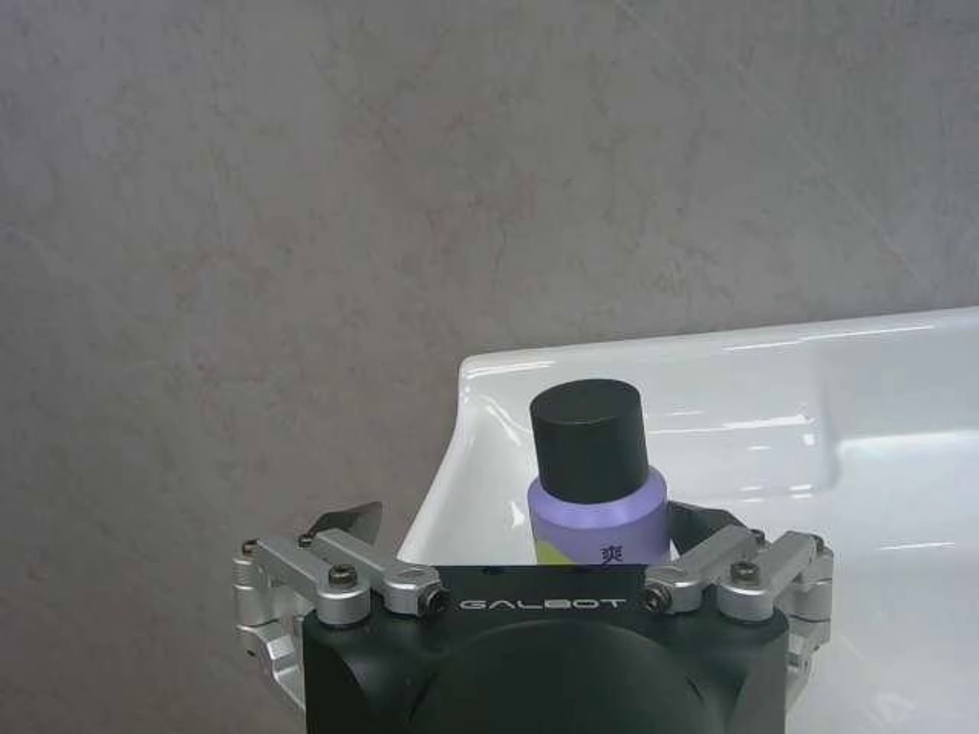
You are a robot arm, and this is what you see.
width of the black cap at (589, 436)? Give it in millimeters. 32 mm
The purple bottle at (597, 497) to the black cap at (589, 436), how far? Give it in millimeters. 19 mm
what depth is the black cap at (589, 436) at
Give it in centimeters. 17.1 cm
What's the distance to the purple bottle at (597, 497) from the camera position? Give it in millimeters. 174 mm
